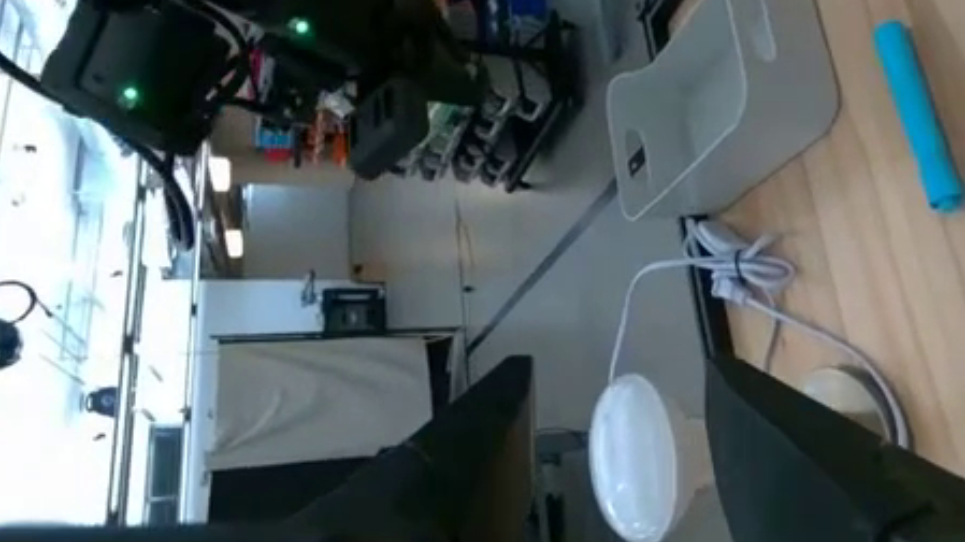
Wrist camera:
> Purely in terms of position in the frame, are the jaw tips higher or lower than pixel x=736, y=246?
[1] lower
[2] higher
1
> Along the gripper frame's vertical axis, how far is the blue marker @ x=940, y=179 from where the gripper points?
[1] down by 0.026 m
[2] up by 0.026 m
1
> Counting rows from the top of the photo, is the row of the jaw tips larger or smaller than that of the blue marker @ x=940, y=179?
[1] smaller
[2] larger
2
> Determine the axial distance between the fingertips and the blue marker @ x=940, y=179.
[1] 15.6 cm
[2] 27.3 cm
2
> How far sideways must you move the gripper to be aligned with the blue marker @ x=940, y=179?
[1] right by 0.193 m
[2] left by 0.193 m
1
